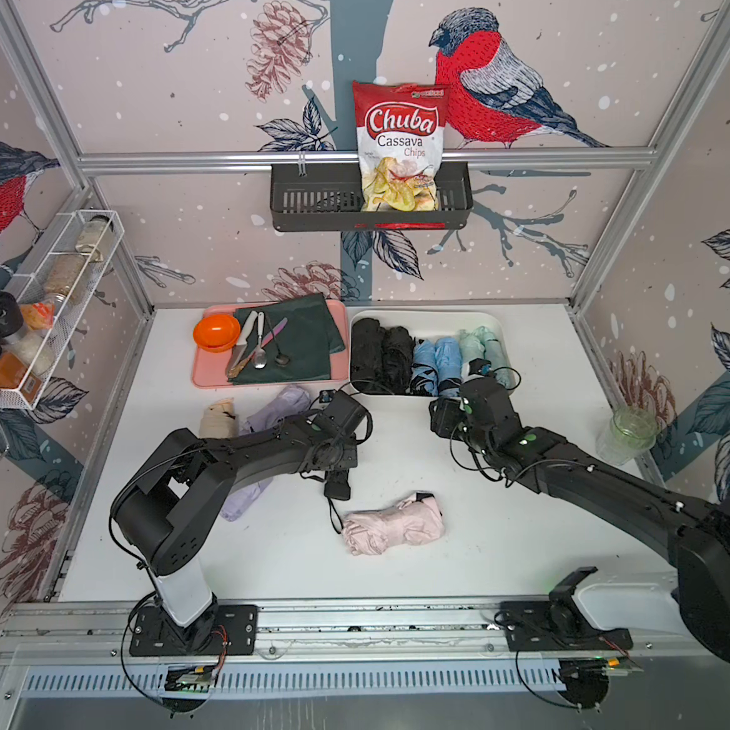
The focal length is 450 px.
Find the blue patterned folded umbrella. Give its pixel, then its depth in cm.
(425, 360), 104.9 cm
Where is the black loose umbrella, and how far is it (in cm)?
(395, 346), 105.0 cm
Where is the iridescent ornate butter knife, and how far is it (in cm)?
(241, 365), 109.9 cm
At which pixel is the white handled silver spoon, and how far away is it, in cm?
(259, 357), 112.1 cm
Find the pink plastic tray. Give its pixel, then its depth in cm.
(225, 308), 122.0 cm
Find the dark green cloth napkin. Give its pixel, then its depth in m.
(309, 319), 1.196 m
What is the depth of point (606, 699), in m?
0.69
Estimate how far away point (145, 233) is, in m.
1.11
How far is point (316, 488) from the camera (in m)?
0.89
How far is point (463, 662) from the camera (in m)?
0.73
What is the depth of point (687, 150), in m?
0.88
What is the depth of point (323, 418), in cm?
74.3
